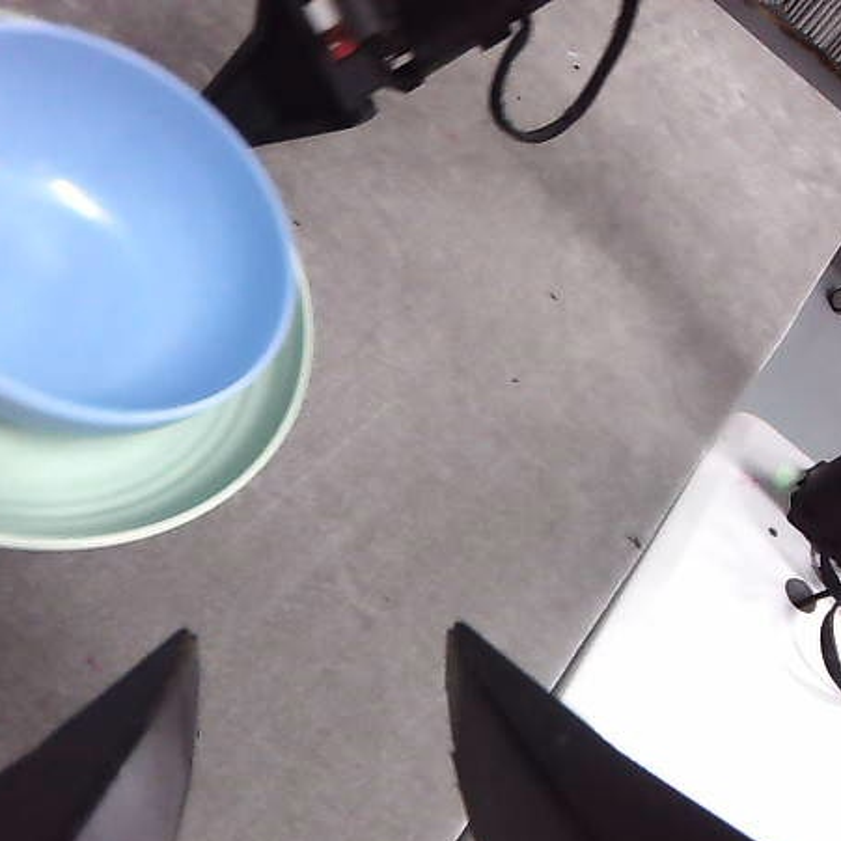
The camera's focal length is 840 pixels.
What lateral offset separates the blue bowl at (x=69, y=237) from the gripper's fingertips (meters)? left 0.102
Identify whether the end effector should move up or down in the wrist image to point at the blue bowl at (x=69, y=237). up
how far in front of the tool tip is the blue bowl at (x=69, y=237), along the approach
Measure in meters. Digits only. 0.238
